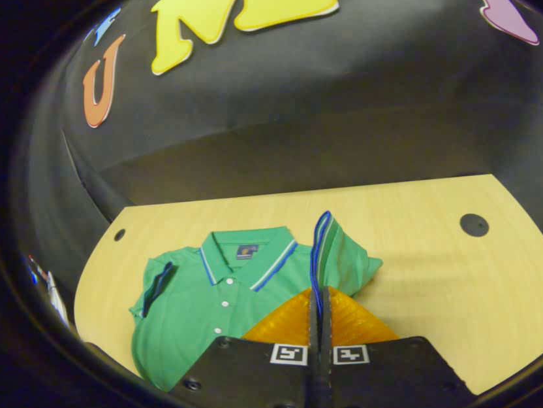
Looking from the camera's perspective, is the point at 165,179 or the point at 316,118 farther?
the point at 165,179

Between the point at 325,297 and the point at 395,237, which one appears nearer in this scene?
the point at 325,297

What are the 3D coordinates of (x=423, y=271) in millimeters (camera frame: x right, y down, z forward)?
(185, 101, 199)

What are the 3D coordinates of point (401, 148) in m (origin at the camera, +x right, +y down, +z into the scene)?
(0.204, -0.104, 0.276)

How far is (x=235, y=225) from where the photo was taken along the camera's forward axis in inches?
15.33

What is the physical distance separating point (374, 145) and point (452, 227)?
19.6 centimetres

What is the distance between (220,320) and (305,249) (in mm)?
173

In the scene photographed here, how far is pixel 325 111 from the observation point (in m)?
0.258

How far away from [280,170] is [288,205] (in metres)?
0.076

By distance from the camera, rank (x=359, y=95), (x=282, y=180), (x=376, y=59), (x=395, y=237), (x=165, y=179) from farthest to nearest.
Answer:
(x=165, y=179) → (x=282, y=180) → (x=395, y=237) → (x=359, y=95) → (x=376, y=59)

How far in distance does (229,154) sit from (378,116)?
0.850 feet

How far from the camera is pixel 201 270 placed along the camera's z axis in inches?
12.58

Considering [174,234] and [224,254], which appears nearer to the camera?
[224,254]

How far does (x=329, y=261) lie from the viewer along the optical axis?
0.151 metres

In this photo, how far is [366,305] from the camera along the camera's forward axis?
0.654 ft

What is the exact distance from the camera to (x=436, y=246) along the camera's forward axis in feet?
0.709

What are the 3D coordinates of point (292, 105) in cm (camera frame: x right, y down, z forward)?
(2.2, -15.5, 26.2)

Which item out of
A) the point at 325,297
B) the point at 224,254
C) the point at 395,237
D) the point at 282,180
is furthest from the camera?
the point at 282,180

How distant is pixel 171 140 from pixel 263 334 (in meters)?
0.399

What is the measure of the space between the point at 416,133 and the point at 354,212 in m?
0.181

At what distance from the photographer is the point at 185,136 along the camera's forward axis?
1.137 feet

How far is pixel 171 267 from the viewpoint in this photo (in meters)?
0.340

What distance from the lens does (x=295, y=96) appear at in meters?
0.248
